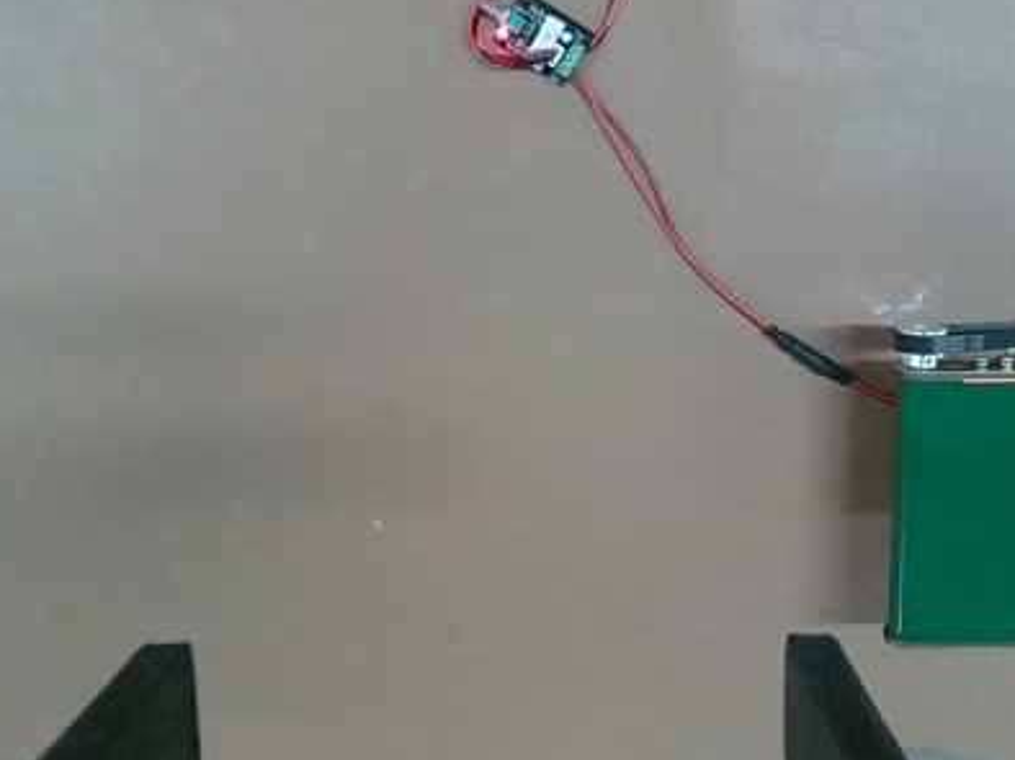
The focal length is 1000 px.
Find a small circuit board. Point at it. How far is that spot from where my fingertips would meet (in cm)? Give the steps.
Where the fingertips would meet: pixel (496, 662), depth ≈ 16.4 cm
Small circuit board: pixel (542, 34), depth ≈ 56.9 cm
Ahead = object depth - fingertip depth = 56.9 - 16.4 = 40.5 cm
Right of the fingertips ≈ 0.1 cm
Down from the fingertips ≈ -20.5 cm
Distance = √(ahead² + right² + down²) = √(40.5² + 0.1² + (-20.5)²) = 45.4 cm
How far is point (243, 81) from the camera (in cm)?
58.2
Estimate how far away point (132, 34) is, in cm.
57.8
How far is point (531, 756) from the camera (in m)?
0.638
